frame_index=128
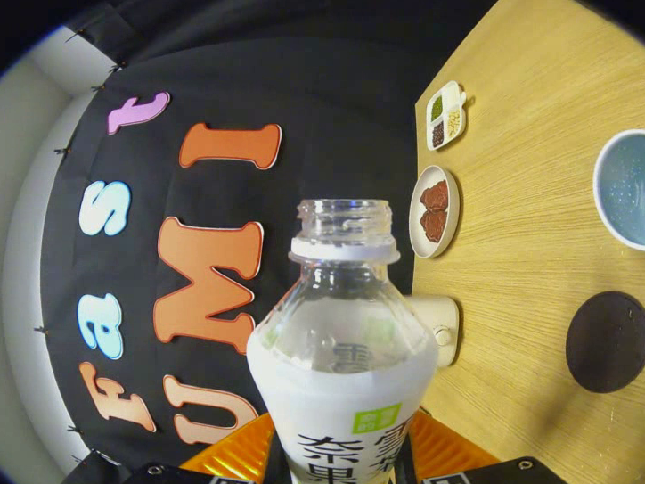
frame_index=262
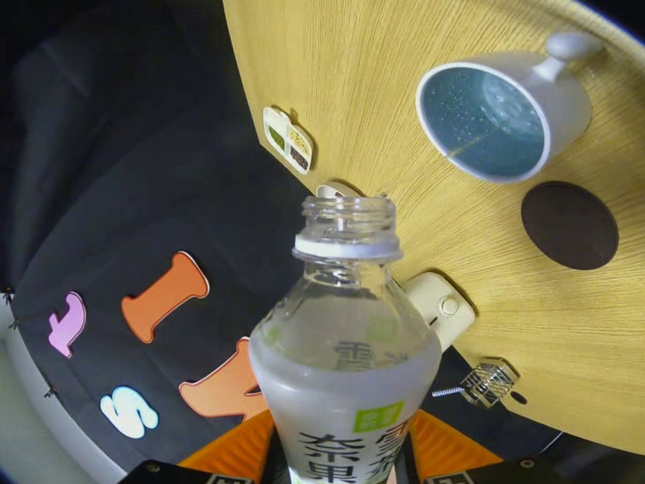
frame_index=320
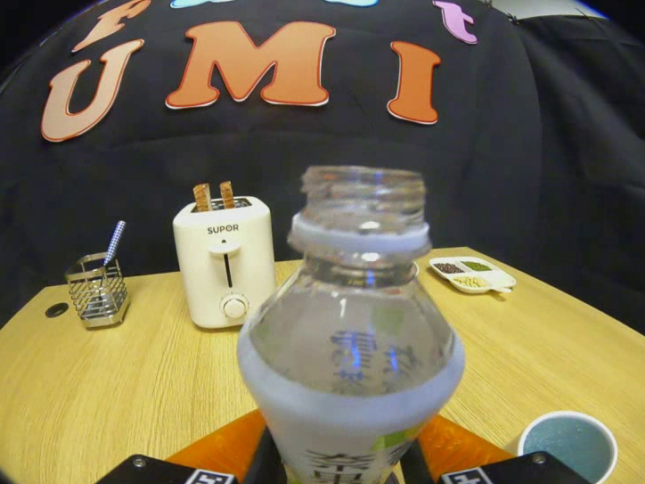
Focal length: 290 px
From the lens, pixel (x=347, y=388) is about 6.1 cm away.
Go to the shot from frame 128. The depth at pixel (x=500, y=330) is 31.4 cm.
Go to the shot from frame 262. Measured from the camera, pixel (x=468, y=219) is 32.5 cm away.
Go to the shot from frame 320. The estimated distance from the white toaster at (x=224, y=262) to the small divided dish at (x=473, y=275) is 48.2 cm.
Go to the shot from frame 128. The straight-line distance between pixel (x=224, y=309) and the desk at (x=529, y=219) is 66.6 cm.
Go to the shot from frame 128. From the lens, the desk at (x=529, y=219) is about 30.3 cm away.
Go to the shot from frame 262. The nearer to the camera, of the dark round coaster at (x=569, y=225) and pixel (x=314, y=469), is pixel (x=314, y=469).
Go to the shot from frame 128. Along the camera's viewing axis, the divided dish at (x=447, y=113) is 54.1 cm out.
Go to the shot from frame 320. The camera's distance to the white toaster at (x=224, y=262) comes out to 32.7 cm.
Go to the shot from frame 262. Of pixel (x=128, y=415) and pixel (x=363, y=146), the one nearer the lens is pixel (x=363, y=146).
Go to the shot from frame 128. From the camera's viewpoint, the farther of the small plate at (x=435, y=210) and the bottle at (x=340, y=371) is the small plate.
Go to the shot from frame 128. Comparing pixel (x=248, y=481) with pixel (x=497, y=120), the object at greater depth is pixel (x=497, y=120).
